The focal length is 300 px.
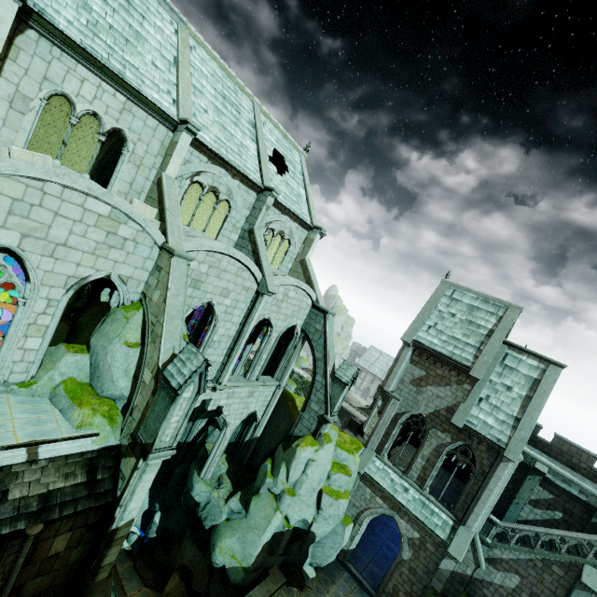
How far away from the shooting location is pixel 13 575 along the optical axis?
326 inches

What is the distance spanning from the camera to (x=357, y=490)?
843 inches

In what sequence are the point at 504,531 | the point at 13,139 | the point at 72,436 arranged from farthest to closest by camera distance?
the point at 504,531 → the point at 13,139 → the point at 72,436

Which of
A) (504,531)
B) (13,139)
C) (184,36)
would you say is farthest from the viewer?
(504,531)

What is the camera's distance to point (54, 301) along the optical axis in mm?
10016

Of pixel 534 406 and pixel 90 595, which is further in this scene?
pixel 534 406

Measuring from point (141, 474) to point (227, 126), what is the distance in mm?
17278

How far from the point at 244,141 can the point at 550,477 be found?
28.2 meters

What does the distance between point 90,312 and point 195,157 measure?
16589 mm

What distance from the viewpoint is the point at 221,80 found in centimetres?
1794

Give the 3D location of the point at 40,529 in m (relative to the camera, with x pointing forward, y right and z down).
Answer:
(8.27, -7.14, 6.39)

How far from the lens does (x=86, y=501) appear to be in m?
9.38

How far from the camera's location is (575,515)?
17.9m

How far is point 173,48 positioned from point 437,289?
2240cm

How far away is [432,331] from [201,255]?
55.4ft

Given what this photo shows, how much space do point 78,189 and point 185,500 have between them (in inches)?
837

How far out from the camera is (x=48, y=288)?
976cm

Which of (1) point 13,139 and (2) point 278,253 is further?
(2) point 278,253

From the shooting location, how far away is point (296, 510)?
18094 mm

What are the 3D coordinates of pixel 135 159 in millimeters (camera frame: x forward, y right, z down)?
(12969, -7072, -6018)

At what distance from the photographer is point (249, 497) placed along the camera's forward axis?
18922 mm

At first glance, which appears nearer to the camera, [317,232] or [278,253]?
[317,232]

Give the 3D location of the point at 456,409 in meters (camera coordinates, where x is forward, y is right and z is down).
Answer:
(19.73, 10.45, 7.31)
